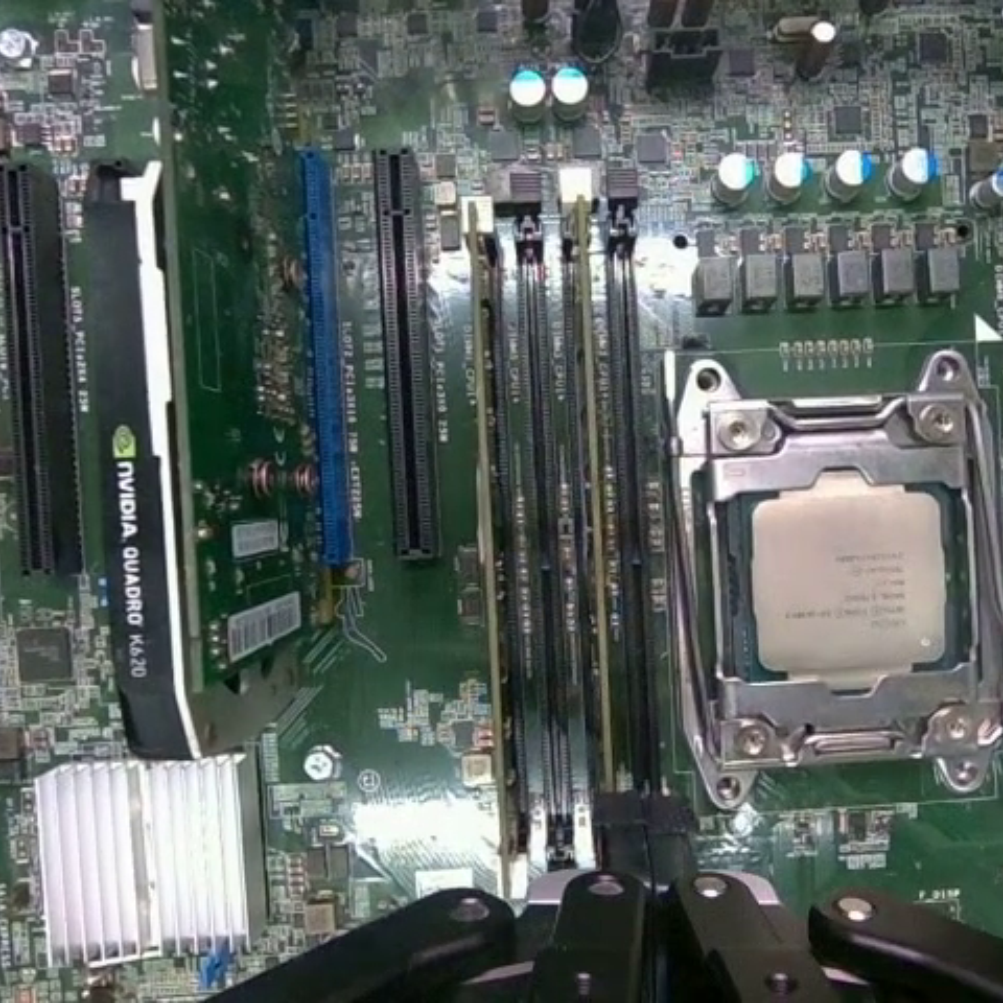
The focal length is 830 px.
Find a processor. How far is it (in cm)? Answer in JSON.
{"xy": [851, 584], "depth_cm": 18.5}
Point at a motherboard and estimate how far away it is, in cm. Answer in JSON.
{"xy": [320, 191], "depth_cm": 18.2}
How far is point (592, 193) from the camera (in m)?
0.172
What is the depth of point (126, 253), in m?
0.118
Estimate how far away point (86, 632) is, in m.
0.187
